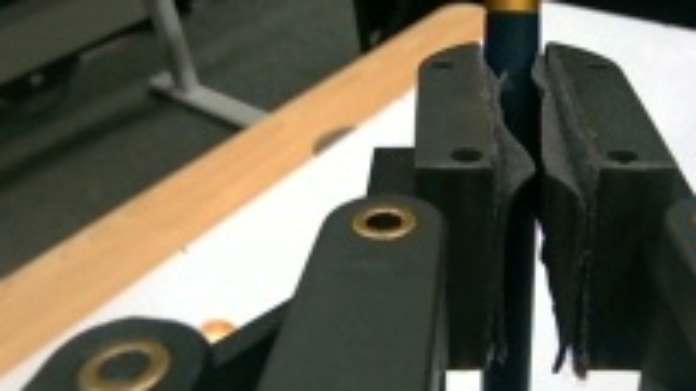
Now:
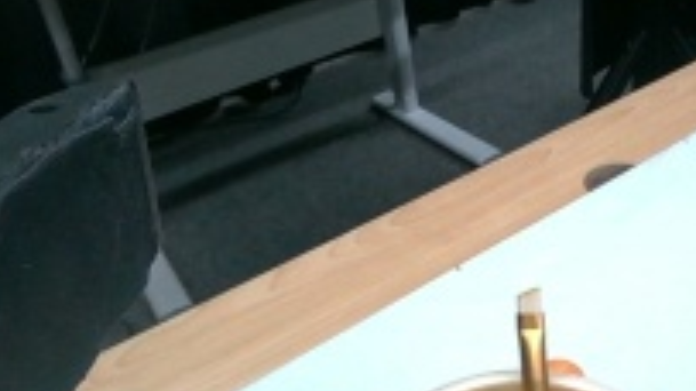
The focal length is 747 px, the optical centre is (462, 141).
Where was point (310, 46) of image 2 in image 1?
[67, 35]
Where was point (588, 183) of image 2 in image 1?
[314, 149]
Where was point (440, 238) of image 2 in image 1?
[173, 223]
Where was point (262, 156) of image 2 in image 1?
[31, 158]
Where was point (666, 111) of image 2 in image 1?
[393, 72]
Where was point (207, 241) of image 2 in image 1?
out of view
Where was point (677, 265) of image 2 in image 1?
hidden
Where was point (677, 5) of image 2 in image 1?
out of view
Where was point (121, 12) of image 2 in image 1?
out of view
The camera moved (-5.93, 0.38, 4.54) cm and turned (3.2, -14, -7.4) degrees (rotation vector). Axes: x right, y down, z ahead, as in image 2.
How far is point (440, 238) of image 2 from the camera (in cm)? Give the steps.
Same point in image 1: (173, 223)
Lens distortion: small
Corrected for the turn = (173, 223) rotated by (-3.2, 14, 7.4) degrees = (357, 235)
Disparity in x = 357 − 440 = -83 px
Pixels from centre = 357 − 462 = -105 px
Depth = (focal length × move right − pixels from centre × move ahead) / disparity = (747 × (-5.93) − (-105) × 4.54) / (-83) = (-4429.71 − (-476.7)) / (-83) = -3953.01 / (-83) = 47.6 cm
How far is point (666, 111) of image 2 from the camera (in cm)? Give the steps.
Same point in image 1: (393, 72)
Lens distortion: small
Corrected for the turn = (393, 72) rotated by (-3.2, 14, 7.4) degrees = (583, 117)
Disparity in x = 583 − 666 = -83 px
Pixels from centre = 583 − 462 = 121 px
Depth = (focal length × move right − pixels from centre × move ahead) / disparity = (747 × (-5.93) − 121 × 4.54) / (-83) = (-4429.71 − 549.34) / (-83) = -4979.05 / (-83) = 60.0 cm
